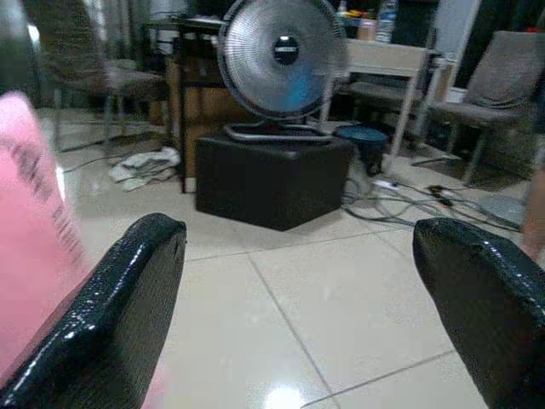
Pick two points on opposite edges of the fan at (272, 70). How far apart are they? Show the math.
Physical size ~ 43.9 cm
Opposite edges: (220, 70), (346, 70)
Size in the image = 346 - 220 = 126 px
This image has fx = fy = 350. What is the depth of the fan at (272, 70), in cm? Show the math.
Distance from the camera = focal length * physical size / size in the image = 350 * 43.9 / 126 = 121.9 cm
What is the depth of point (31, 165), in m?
0.314
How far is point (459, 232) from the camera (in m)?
0.081
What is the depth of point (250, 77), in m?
1.186
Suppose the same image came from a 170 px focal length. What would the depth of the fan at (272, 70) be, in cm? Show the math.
Distance from the camera = focal length * physical size / size in the image = 170 * 43.9 / 126 = 59.2 cm
